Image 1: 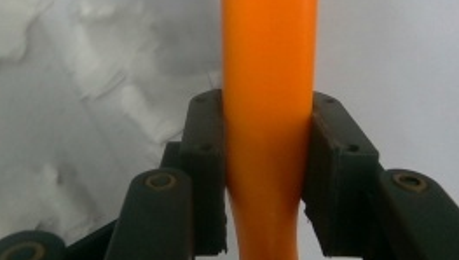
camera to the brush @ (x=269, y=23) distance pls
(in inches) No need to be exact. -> About 3 inches
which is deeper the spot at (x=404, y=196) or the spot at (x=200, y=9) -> The spot at (x=200, y=9)
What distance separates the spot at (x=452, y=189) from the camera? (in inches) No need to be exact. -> About 8 inches
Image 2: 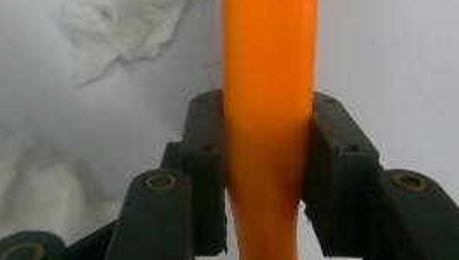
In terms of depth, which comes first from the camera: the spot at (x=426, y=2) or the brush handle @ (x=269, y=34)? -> The brush handle @ (x=269, y=34)
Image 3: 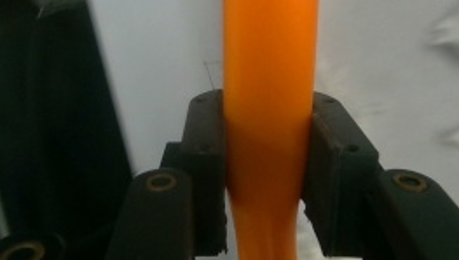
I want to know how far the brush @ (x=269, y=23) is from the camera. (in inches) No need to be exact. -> About 3 inches
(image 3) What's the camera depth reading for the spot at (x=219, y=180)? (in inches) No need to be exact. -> About 3 inches
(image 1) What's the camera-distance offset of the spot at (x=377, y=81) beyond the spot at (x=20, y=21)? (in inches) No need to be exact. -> About 1 inch
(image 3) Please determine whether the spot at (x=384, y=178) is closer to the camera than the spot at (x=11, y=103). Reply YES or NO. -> YES
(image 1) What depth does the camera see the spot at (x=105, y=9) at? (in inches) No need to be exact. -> About 7 inches
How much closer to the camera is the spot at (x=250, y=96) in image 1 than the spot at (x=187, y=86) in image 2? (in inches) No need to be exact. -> 3 inches
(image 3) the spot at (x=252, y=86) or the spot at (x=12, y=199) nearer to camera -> The spot at (x=252, y=86)
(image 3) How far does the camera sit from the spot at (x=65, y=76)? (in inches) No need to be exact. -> About 10 inches
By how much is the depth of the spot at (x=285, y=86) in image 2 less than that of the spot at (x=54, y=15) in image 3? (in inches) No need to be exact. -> 7 inches
